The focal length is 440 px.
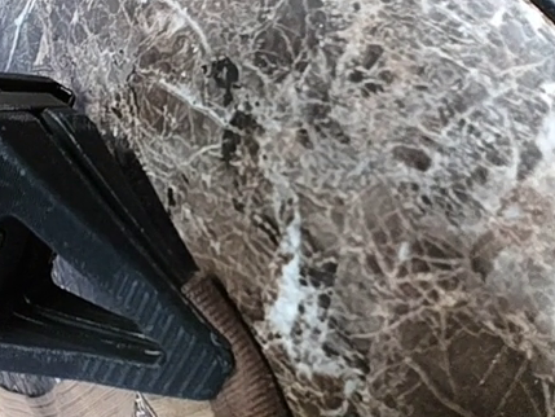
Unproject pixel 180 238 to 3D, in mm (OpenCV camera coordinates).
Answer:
(-26, 8, 115)

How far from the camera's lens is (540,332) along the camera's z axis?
7.1 cm

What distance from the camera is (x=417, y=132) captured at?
83 millimetres

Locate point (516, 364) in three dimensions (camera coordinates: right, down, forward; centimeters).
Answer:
(4.6, 3.0, 7.3)

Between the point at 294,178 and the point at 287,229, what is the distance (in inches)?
0.47

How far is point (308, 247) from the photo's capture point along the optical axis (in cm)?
9.9

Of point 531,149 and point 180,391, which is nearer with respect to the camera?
point 531,149

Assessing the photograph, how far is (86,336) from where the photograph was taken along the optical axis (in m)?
0.100

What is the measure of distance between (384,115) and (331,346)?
52mm

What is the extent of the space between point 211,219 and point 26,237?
4.8cm

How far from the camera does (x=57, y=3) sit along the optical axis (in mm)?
162

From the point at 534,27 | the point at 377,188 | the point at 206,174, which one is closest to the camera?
the point at 534,27

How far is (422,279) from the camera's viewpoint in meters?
0.084

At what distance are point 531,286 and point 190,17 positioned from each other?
0.108m

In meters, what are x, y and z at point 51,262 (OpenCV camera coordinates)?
(-0.066, 0.016, 0.117)

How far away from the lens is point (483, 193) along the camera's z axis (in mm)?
76

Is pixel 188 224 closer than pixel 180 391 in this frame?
No

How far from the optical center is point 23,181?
77 millimetres

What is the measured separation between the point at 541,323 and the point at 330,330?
0.150ft

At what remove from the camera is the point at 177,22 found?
0.119 m

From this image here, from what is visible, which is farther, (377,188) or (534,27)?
(377,188)

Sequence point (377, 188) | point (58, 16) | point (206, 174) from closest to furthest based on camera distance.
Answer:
point (377, 188)
point (206, 174)
point (58, 16)

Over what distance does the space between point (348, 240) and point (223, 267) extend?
0.037 m
